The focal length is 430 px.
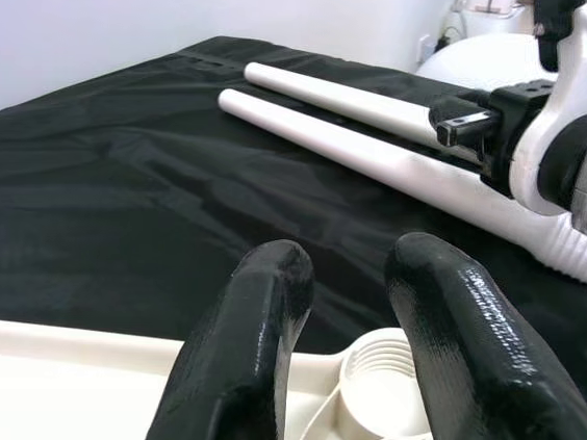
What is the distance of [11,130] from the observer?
40.1 cm

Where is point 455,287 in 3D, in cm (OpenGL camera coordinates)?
(2.7, -1.1, -6.6)

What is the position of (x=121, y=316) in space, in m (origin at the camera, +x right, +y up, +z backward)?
(-0.093, -0.053, -0.224)

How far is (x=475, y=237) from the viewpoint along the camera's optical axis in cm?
28.0

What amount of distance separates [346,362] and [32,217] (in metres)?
0.25

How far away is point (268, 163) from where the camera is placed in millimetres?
354

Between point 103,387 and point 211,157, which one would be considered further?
point 211,157

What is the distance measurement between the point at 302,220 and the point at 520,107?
153 mm

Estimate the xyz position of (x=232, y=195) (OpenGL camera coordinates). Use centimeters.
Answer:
(-4.6, 1.8, -31.6)

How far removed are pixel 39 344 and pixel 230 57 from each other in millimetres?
464

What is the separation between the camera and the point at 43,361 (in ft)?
0.65

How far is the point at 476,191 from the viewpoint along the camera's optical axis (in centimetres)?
28.3

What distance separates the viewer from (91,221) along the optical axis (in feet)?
0.96

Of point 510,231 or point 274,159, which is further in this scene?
point 274,159

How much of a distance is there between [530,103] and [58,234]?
0.30 m

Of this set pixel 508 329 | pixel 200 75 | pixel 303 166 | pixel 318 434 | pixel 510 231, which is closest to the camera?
pixel 508 329

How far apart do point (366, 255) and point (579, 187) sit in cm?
12.4

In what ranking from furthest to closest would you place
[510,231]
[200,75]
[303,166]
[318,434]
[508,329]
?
[200,75]
[303,166]
[510,231]
[318,434]
[508,329]

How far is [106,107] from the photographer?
0.44 meters

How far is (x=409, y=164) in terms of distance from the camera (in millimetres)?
317

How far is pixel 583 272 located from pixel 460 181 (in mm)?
97

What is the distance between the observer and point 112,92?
477 millimetres

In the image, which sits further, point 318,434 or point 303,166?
point 303,166
